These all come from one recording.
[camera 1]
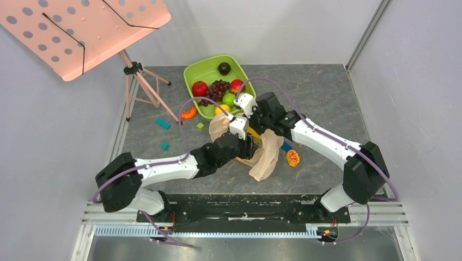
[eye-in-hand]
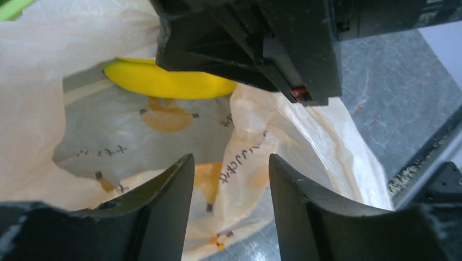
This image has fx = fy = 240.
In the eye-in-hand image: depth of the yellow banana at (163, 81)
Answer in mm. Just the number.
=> 239
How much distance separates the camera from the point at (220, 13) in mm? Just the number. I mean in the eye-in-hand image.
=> 60
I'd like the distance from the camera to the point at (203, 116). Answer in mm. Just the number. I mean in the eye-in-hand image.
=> 280
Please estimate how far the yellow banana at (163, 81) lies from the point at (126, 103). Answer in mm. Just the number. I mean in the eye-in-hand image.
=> 54
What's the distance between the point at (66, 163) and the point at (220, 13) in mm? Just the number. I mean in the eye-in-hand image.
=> 238
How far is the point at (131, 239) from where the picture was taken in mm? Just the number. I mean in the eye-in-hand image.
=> 61
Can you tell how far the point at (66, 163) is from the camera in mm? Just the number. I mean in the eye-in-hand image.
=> 226
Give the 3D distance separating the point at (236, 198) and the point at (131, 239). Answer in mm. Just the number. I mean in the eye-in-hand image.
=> 168
